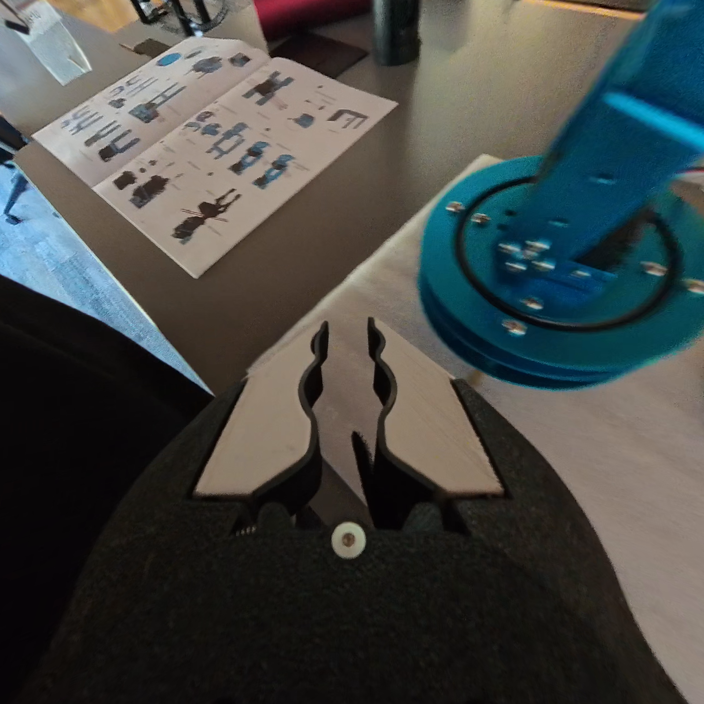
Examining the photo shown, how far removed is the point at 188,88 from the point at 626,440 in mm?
573

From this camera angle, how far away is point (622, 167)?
3.05 inches

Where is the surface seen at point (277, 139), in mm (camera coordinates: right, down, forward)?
(-83, -234, 326)

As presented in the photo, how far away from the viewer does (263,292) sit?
0.244m

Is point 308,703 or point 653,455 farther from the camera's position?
point 653,455

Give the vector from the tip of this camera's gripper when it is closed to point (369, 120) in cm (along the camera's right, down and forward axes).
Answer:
(2.0, -23.3, 16.5)

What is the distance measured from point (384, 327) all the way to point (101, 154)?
44.7cm

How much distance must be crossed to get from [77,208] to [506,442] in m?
0.461

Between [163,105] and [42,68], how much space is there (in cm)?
204.6

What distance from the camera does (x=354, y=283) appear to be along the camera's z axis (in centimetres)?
23.0

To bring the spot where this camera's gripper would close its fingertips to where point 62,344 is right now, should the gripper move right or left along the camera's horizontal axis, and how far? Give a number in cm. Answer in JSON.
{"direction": "left", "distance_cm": 16.6}

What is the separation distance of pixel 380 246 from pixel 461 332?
0.458ft

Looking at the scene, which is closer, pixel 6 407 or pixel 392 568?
pixel 392 568

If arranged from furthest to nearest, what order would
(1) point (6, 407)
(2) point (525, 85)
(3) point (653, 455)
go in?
(2) point (525, 85) → (3) point (653, 455) → (1) point (6, 407)

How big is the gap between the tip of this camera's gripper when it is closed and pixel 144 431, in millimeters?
132

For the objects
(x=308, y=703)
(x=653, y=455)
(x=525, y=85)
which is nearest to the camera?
(x=308, y=703)

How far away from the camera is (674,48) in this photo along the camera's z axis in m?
0.058

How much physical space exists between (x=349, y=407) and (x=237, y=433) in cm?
11.9

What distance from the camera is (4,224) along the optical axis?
87.59 inches

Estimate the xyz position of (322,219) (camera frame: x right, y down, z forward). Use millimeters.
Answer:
(-27, -120, 268)

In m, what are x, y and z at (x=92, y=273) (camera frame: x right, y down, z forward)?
(-1.648, -0.499, 1.873)

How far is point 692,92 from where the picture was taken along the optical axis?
62 millimetres

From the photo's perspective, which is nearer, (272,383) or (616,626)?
(616,626)

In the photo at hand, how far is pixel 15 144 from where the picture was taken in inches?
37.69

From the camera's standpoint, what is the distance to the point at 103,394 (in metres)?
0.160

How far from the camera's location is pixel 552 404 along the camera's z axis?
0.572 ft

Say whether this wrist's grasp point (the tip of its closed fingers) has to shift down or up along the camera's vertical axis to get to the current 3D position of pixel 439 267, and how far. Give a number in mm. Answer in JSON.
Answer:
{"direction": "up", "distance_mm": 24}
